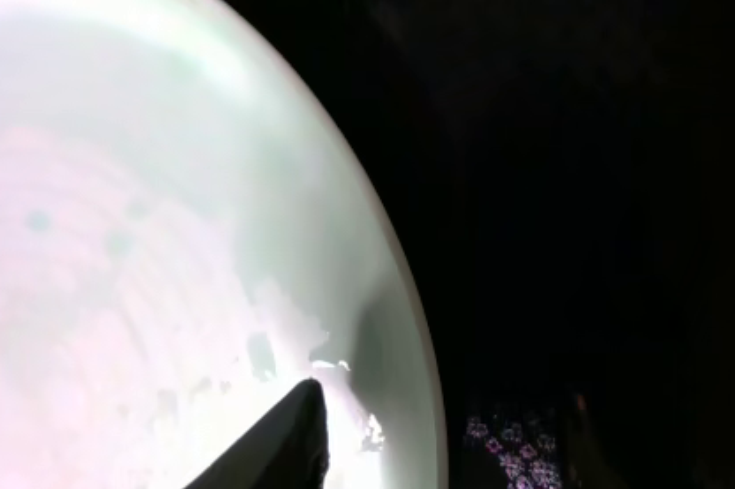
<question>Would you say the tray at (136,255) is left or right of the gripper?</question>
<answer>Left.</answer>
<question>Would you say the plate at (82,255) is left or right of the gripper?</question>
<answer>Left.</answer>
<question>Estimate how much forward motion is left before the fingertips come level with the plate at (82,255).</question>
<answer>3.5 centimeters.</answer>
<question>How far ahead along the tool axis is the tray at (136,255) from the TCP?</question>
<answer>3.2 centimeters.</answer>
